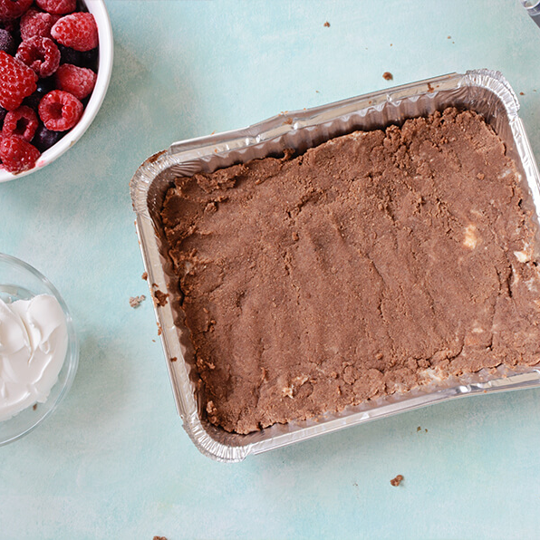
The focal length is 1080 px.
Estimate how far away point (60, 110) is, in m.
0.574
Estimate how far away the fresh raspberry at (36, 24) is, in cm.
57.1
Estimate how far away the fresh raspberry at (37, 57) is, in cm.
56.6
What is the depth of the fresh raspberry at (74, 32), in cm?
57.4
